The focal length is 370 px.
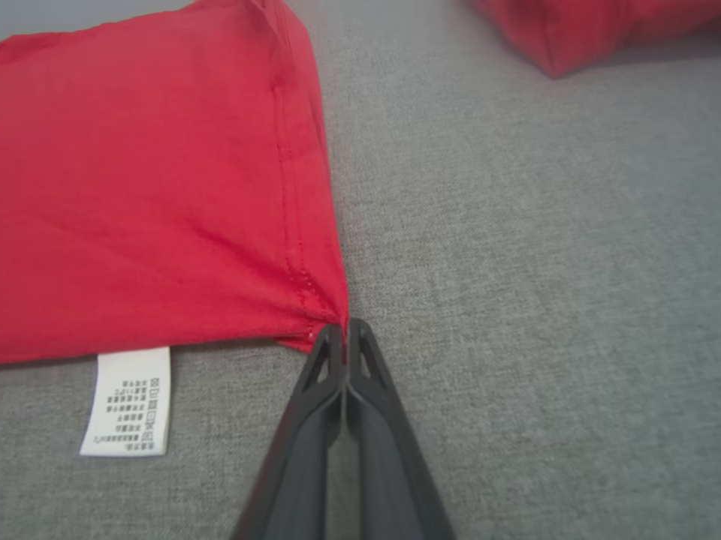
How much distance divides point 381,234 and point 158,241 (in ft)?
0.267

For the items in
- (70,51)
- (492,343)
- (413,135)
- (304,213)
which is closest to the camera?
(492,343)

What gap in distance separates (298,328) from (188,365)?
36 mm

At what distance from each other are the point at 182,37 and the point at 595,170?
0.252 meters

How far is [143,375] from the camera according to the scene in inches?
4.26

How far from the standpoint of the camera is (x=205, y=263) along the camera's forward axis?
0.126m

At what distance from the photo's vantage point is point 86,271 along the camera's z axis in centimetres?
12.9

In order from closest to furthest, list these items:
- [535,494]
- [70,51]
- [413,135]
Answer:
[535,494]
[413,135]
[70,51]

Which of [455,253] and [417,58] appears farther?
[417,58]

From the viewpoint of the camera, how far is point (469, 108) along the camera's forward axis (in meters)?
0.164

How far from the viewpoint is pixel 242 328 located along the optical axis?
0.111 meters

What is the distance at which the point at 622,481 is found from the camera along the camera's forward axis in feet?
0.273

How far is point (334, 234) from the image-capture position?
0.411ft

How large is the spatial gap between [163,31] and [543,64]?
0.792 ft

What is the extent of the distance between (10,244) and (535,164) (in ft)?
0.676

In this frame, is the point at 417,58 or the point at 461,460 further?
the point at 417,58

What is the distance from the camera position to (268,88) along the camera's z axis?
0.185 m

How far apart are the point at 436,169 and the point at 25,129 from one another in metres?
0.222

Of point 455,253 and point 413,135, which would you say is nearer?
point 455,253

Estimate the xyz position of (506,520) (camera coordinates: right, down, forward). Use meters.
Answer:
(0.033, 0.057, 0.082)

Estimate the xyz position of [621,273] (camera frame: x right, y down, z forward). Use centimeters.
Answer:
(7.6, 0.1, 11.2)

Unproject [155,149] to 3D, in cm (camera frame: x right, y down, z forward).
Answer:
(-9.2, -5.4, 16.7)

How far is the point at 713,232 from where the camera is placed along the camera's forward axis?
116 millimetres
